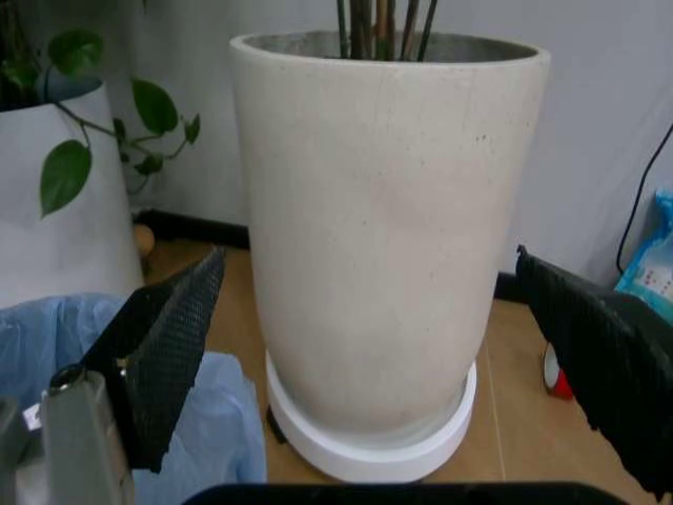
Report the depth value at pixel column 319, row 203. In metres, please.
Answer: Around 0.349 metres.
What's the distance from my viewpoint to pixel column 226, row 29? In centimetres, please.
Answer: Estimated at 85.3 centimetres.
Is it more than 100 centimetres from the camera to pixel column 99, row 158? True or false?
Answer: False
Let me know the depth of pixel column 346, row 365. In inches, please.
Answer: Approximately 16.7 inches.
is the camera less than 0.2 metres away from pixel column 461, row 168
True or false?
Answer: False
